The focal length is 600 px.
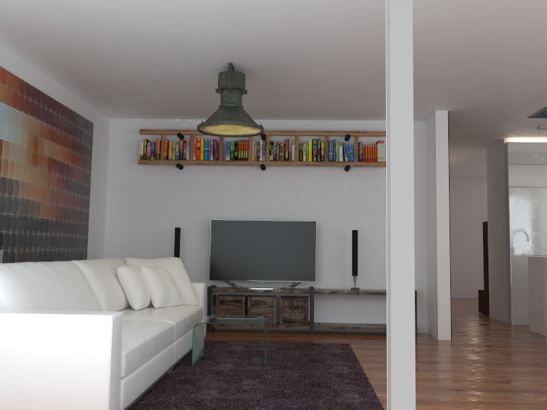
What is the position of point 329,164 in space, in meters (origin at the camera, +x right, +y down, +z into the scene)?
(0.66, -0.48, 7.11)

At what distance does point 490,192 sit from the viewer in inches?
350

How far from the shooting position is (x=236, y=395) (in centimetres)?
383

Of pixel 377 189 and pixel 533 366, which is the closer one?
pixel 533 366

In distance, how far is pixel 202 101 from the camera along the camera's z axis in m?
6.45

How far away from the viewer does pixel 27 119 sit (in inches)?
203

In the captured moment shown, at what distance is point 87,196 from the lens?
21.9ft

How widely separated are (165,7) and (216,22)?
0.40m

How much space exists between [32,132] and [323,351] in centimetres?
325

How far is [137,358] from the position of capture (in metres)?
3.46

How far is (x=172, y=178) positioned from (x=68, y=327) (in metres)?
4.44

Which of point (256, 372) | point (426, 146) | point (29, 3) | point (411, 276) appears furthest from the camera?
point (426, 146)

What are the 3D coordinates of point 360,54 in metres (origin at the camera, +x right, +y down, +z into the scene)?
(0.70, -1.21, 4.83)

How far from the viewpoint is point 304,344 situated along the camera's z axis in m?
5.90

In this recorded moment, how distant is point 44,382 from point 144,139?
454 cm

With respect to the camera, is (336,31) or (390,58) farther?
(336,31)

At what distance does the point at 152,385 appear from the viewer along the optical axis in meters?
3.93

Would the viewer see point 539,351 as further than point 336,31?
Yes

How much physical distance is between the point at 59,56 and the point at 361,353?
3.72 metres

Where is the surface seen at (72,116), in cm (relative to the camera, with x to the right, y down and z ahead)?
(-206, -91, 618)

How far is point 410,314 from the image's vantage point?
2205mm

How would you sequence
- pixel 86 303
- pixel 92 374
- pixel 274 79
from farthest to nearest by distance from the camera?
pixel 274 79, pixel 86 303, pixel 92 374

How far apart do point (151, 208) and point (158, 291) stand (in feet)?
7.29
